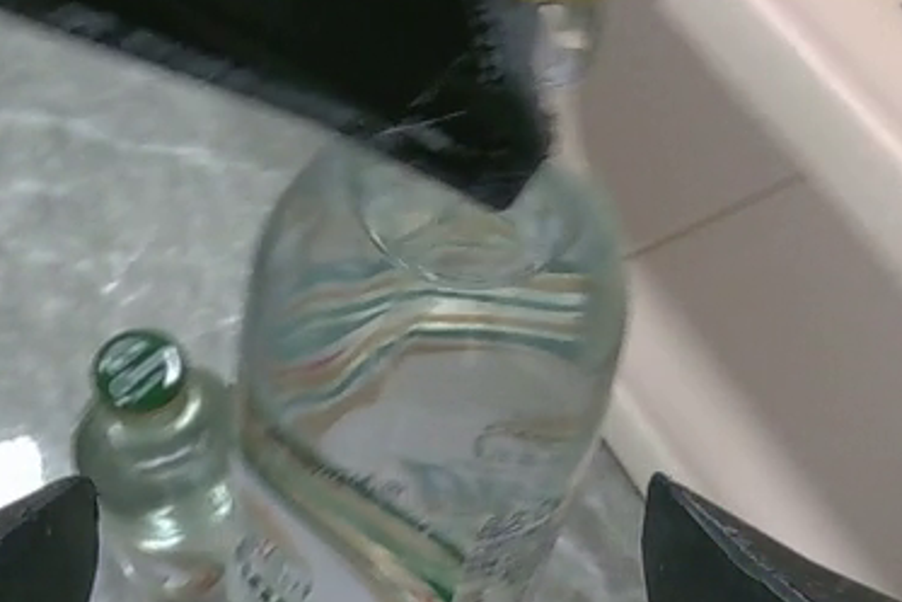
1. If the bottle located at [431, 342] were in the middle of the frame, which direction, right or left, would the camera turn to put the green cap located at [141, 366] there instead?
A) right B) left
B
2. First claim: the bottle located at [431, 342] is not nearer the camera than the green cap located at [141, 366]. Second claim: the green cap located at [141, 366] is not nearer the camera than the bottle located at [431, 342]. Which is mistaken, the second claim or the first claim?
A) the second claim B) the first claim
B
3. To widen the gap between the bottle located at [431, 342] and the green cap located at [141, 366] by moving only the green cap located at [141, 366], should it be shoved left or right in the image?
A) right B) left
B
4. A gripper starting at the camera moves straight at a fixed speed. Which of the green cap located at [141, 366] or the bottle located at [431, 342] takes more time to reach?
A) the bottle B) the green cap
B
